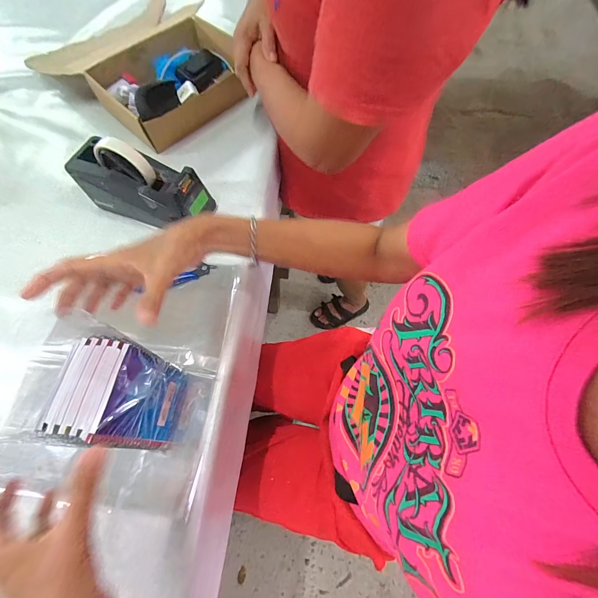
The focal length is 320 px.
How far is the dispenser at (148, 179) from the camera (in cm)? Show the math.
Edges: (70, 157), (212, 212)
Actual size ≈ 24.0 cm
Size in pixels = √((212 - 70)² + (212 - 157)²) = 152 px
Depth = focal length × actual size / size in pixels = 320 × 24.0 / 152 = 50.5 cm
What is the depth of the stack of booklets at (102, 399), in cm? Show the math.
Edges: (53, 394), (186, 394)
Actual size ≈ 14.5 cm
Size in pixels = 186 - 53 = 133 px
Depth = focal length × actual size / size in pixels = 320 × 14.5 / 133 = 34.9 cm
